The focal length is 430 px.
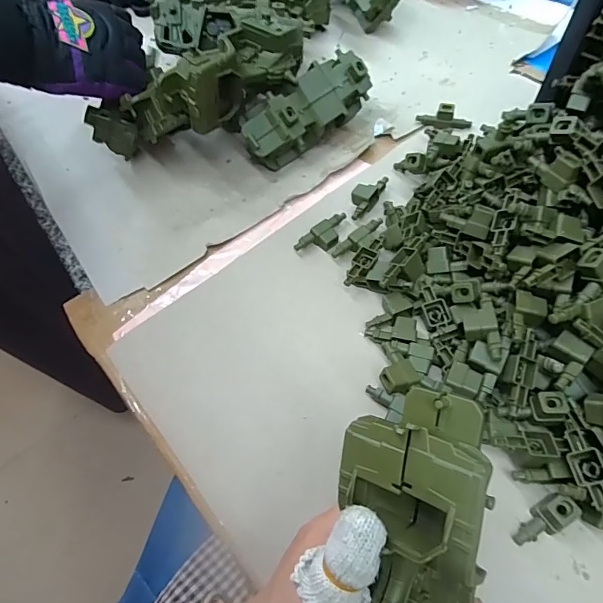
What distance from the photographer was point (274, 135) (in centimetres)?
50.4

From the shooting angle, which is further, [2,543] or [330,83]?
[2,543]

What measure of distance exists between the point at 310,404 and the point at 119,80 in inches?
16.19

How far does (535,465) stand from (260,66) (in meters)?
0.49

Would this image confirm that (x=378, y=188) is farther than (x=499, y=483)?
Yes

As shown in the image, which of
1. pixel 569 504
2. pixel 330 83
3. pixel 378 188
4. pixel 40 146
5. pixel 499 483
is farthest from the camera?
pixel 40 146

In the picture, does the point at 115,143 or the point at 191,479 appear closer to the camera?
the point at 191,479

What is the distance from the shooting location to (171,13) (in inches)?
21.56

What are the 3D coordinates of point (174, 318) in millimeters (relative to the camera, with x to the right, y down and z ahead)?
(-128, 17, 433)

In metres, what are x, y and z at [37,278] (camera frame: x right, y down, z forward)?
(-0.439, -0.037, 0.719)

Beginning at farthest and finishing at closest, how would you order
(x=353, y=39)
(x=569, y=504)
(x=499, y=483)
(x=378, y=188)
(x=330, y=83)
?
(x=353, y=39), (x=330, y=83), (x=378, y=188), (x=499, y=483), (x=569, y=504)

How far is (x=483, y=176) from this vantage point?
16.01 inches

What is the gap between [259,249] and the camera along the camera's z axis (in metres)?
0.48

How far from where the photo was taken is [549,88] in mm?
419

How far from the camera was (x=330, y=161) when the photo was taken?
535 mm

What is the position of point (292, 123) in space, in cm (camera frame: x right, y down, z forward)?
(-1.0, -20.6, 50.4)

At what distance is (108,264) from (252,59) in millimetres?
289

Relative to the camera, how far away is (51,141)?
628 millimetres

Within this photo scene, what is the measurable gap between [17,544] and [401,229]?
3.943 feet

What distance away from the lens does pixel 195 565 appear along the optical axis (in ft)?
1.50

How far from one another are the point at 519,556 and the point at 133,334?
0.38m

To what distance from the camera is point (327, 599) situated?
8.45 inches

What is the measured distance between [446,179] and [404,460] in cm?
31.4
